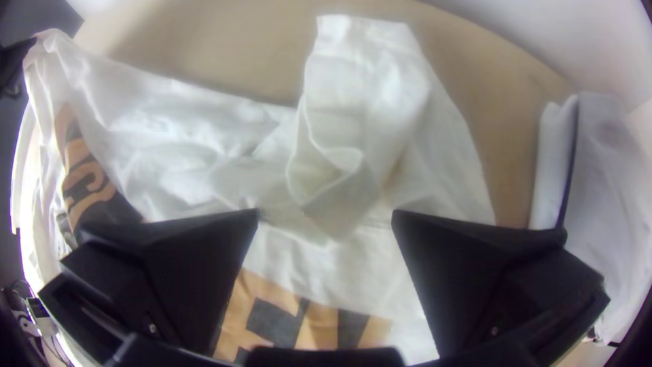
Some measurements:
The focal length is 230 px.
**How far off is the spot at pixel (x=318, y=48) from whoever took this picture?**
The spot at pixel (x=318, y=48) sits about 6.5 inches away.

**Which one is more in the foreground, the spot at pixel (x=411, y=11) or the spot at pixel (x=210, y=204)?**
I'd say the spot at pixel (x=210, y=204).

**What distance separates the spot at pixel (x=210, y=51) from the camera?**
About 6.8 inches.

**What's the distance to the spot at pixel (x=438, y=198) from the camera position?**
I'd say 5.3 inches.

